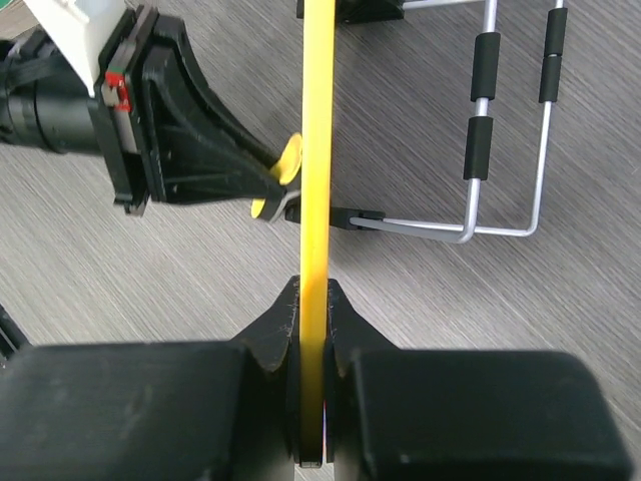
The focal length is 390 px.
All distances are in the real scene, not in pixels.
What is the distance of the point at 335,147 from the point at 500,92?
0.398ft

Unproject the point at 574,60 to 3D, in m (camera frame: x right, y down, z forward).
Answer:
(0.164, -0.116, 0.252)

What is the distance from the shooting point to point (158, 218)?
35.2cm

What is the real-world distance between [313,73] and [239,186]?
183mm

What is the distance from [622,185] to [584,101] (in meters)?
0.060

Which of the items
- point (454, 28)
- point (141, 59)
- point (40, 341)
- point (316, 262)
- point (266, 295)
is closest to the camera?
point (316, 262)

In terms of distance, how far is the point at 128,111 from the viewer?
19.0 cm

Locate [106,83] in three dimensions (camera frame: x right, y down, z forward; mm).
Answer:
(-97, -71, 175)

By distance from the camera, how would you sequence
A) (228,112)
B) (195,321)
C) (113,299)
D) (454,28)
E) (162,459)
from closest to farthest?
(162,459) < (228,112) < (454,28) < (195,321) < (113,299)

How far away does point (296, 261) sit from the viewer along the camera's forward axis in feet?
1.044

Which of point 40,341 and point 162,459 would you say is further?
point 40,341

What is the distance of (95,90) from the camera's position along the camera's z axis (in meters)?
0.177

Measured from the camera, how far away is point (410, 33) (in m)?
0.279

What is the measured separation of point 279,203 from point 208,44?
6.19 inches

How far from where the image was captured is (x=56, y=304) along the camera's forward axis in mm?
395

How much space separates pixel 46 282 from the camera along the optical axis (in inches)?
15.62

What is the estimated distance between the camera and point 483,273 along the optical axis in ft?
0.917

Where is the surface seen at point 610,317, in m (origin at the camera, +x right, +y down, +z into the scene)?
(0.193, 0.051, 0.259)

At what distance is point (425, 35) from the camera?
10.89 inches

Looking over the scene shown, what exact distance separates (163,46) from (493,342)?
0.922 feet

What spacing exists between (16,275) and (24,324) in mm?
53

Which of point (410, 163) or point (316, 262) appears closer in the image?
point (316, 262)

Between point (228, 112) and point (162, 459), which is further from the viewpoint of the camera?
point (228, 112)
